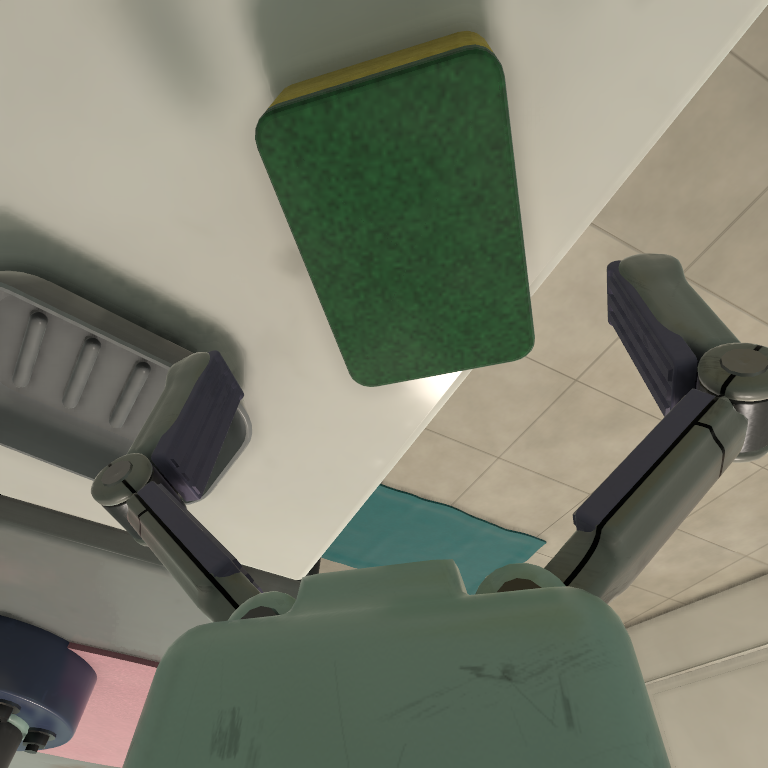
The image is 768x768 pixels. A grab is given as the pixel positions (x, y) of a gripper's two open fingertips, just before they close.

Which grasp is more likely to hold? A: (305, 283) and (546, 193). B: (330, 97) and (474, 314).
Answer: A

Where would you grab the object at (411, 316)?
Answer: [[288, 250], [548, 187]]

